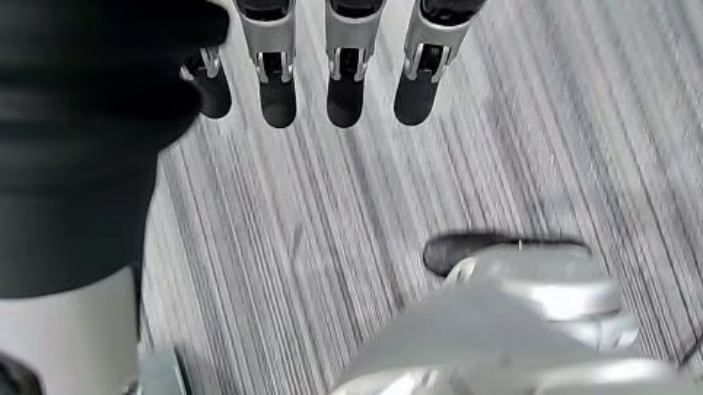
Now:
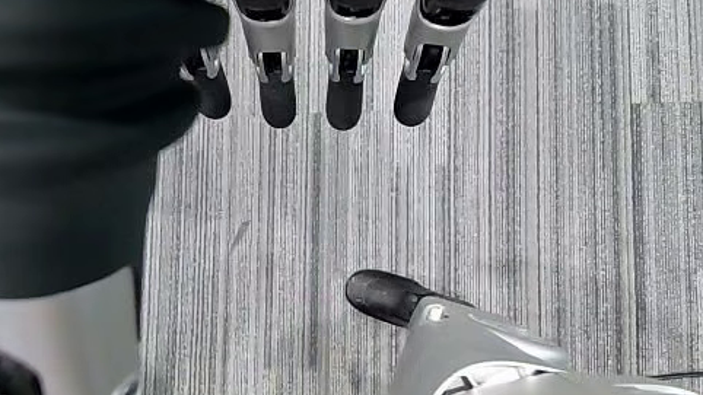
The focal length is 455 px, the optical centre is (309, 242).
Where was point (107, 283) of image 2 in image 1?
on the gripper
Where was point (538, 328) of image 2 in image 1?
[660, 240]
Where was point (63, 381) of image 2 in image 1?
on the gripper
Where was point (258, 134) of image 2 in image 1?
[286, 133]
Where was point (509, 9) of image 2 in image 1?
out of view
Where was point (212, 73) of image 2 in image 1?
on the gripper
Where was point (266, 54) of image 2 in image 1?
on the gripper
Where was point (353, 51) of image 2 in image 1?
on the gripper
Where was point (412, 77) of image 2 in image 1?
on the gripper
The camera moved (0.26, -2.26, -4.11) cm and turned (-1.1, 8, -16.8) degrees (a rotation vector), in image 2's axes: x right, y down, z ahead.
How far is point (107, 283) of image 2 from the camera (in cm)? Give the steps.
Match in image 1: it moves with the camera, so can't triangulate
Estimated depth ≈ 6.2 cm
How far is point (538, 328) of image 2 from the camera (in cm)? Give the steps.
Match in image 1: (660, 240)
Lens distortion: small
Without the rotation = (660, 240) rotated by (1.1, -8, 16.8) degrees = (557, 316)
Disparity in x = 557 - 538 = 19 px
Pixels from centre = 557 - 309 = 248 px
Depth = (focal length · move right - pixels from centre · move ahead) / disparity = (455 · 0.26 - 248 · (-4.11)) / 19 = (118.3 - (-1019.28)) / 19 = 1137.58 / 19 = 59.9 cm
